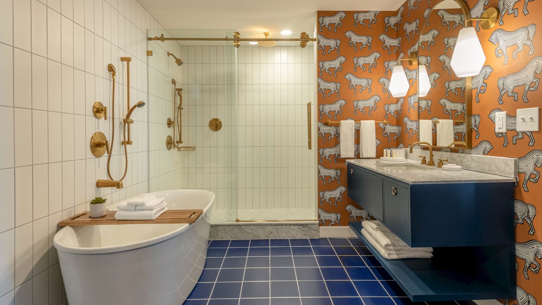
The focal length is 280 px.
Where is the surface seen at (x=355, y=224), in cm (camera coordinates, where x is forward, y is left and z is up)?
(292, -89, -76)

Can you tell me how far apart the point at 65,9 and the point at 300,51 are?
2.25 m

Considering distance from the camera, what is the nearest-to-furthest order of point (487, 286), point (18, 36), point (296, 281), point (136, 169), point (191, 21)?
point (18, 36) → point (487, 286) → point (296, 281) → point (136, 169) → point (191, 21)

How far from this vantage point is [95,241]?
6.20ft

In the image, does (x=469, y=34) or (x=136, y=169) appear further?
(x=136, y=169)

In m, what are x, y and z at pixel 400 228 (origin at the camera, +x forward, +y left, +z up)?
(1.74, -0.82, -0.48)

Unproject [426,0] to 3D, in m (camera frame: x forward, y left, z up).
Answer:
(2.52, -1.41, 1.39)

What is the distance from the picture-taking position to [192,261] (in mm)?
1927

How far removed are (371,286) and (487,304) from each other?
70 centimetres

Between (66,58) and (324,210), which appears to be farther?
(324,210)

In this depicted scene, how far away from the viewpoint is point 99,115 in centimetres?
208

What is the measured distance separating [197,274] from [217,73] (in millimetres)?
2048

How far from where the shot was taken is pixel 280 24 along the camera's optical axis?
3324mm

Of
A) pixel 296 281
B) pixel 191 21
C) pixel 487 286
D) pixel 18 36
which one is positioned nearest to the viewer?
pixel 18 36

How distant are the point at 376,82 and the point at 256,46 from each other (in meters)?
1.51

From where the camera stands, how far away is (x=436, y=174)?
183 centimetres

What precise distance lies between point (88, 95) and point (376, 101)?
106 inches

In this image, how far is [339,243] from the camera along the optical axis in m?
2.91

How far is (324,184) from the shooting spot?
310 centimetres

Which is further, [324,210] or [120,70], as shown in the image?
[324,210]

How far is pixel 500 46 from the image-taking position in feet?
5.53

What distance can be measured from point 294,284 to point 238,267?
54 cm

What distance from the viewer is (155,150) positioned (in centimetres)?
300
